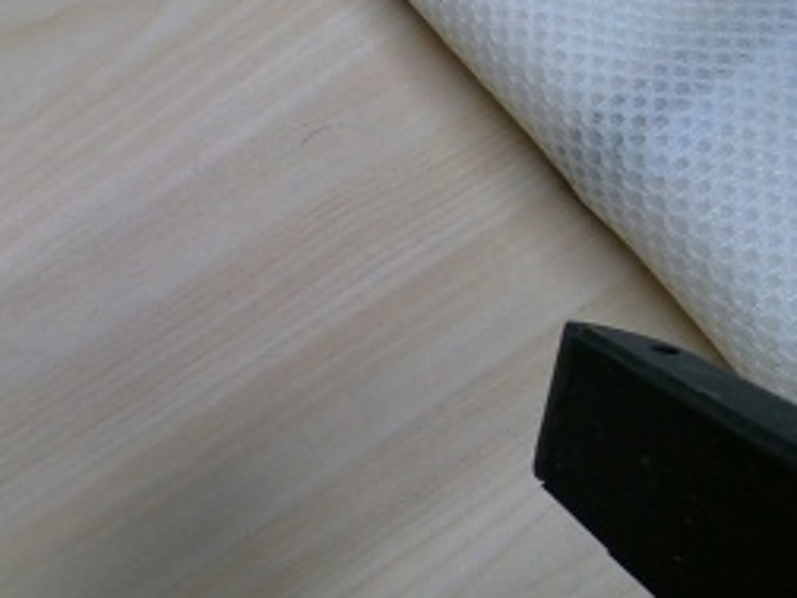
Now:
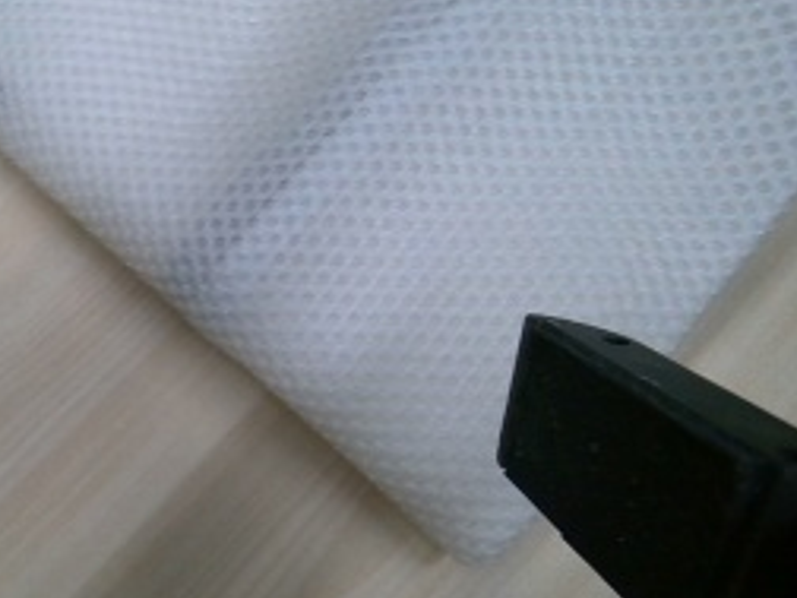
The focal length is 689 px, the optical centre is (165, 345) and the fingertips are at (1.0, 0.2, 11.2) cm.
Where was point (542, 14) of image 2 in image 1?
out of view
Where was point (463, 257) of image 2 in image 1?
out of view
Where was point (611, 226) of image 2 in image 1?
out of view
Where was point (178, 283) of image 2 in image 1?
[577, 155]
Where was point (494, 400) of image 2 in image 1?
out of view
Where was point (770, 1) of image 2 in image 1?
out of view
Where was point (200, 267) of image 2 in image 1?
[610, 141]
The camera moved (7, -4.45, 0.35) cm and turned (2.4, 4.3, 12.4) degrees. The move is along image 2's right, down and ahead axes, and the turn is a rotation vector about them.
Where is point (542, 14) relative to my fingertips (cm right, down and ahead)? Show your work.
Match in image 1: out of view, so can't triangulate
Depth by eye ≈ 17.7 cm
Right of the camera ≈ 9.8 cm
Down from the camera ≈ -8.6 cm
From the fingertips = (right, down, depth) - fingertips = (9.8, -8.6, 17.7) - (1.0, 0.2, 11.2) = (8.8, -8.8, 6.5) cm
Between the fingers? no
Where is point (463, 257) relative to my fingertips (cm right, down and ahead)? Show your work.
Match in image 1: out of view, so can't triangulate
Depth by eye ≈ 16.3 cm
Right of the camera = (x - centre x) * depth / focal length = (463 - 165) * 16.3 / 689 = 7.0 cm
Down from the camera = (y - centre y) * depth / focal length = (257 - 345) * 16.3 / 689 = -2.1 cm
From the fingertips = (right, down, depth) - fingertips = (7.0, -2.1, 16.3) - (1.0, 0.2, 11.2) = (6.0, -2.3, 5.1) cm
Between the fingers? no
